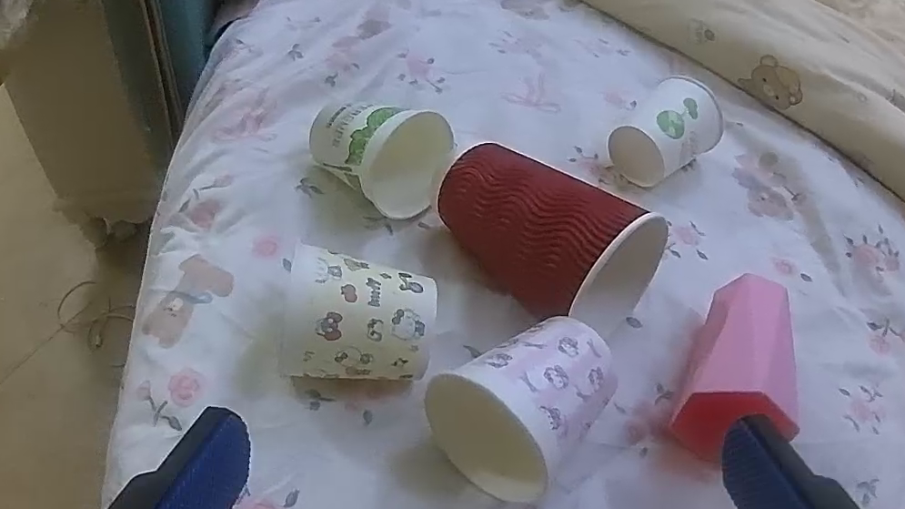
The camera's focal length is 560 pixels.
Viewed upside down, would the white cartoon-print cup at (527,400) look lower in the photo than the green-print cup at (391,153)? No
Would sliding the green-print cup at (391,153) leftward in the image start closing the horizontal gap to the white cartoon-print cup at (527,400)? No
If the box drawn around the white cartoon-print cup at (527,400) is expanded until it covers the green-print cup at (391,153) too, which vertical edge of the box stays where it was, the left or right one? Right
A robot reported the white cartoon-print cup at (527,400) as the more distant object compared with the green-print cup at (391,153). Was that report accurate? No
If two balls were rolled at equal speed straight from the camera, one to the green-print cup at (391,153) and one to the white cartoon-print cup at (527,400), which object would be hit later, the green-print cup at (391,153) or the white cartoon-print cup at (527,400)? The green-print cup
